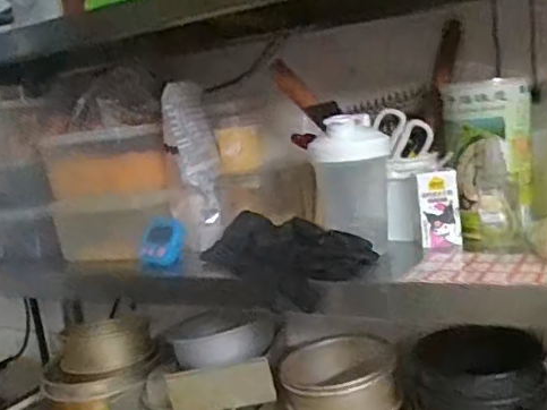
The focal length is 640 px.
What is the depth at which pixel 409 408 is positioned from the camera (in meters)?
0.868

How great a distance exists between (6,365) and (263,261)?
68.8 cm

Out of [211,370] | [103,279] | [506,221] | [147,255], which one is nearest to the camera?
[506,221]

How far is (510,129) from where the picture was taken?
2.405 feet

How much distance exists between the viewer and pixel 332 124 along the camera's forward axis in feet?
2.375

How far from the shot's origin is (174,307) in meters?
1.130

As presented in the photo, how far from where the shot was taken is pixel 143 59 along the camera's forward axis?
39.08 inches

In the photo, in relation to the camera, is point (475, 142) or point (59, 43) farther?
point (59, 43)

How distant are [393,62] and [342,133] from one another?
278 millimetres

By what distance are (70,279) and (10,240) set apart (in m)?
0.136

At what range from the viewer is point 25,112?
1006 millimetres

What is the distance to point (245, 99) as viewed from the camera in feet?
3.192

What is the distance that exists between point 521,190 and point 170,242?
1.390 ft

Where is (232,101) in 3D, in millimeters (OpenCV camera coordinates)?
(-62, -157, 973)

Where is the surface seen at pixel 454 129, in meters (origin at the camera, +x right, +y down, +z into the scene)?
(0.216, -0.090, 0.769)

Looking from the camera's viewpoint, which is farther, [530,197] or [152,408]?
[152,408]

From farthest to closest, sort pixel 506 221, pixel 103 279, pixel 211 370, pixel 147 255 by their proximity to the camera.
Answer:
pixel 103 279 > pixel 211 370 > pixel 147 255 > pixel 506 221

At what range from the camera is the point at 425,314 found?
0.923 m

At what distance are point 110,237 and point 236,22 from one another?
36.0 centimetres

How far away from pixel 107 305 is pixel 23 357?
0.222m

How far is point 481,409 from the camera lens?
813 mm

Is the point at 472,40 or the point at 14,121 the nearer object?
the point at 472,40

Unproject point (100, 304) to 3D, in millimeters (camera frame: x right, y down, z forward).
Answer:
(-325, 186, 1207)
